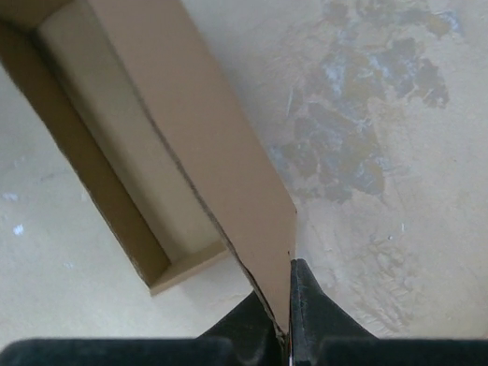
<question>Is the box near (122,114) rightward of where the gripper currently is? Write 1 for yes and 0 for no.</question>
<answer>0</answer>
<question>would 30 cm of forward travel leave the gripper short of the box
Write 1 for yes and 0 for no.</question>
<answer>0</answer>
